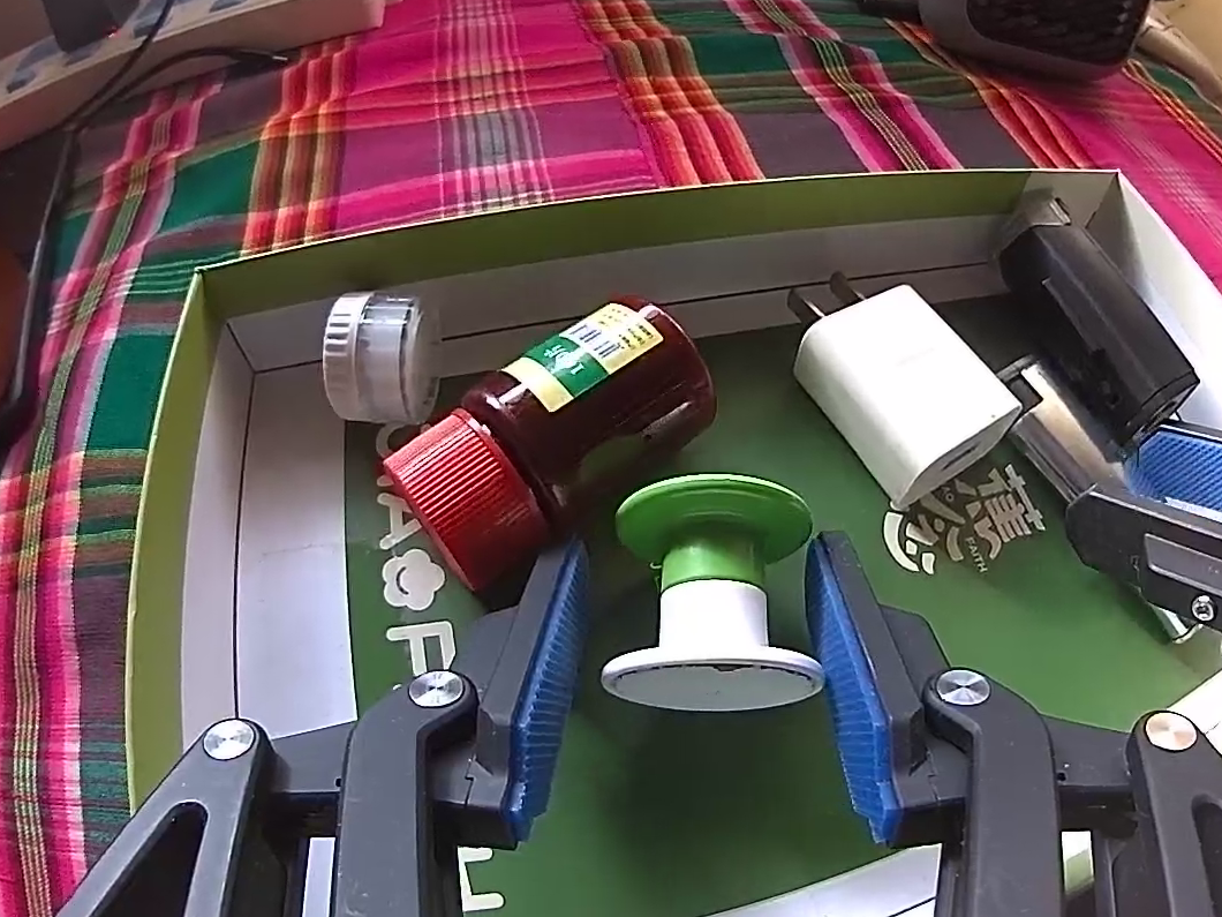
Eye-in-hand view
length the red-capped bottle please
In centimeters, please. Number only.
5.5
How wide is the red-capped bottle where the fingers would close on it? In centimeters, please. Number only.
2.7
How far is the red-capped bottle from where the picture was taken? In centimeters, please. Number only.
11.8
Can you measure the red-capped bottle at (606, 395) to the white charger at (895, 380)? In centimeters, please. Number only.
5.9
